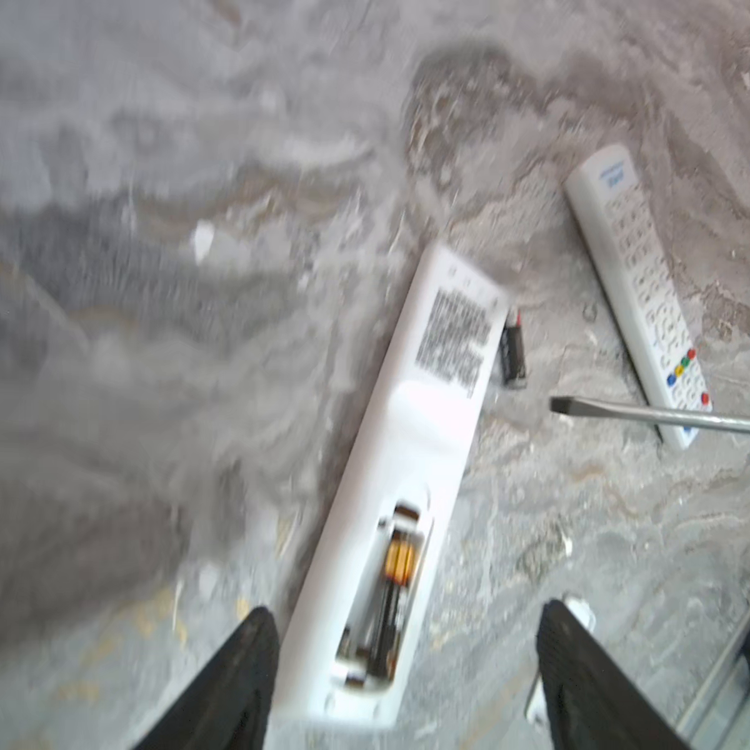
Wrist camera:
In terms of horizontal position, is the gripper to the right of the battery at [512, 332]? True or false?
False
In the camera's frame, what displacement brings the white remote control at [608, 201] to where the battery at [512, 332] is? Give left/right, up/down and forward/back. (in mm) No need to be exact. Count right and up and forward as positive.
(-63, -74, -28)
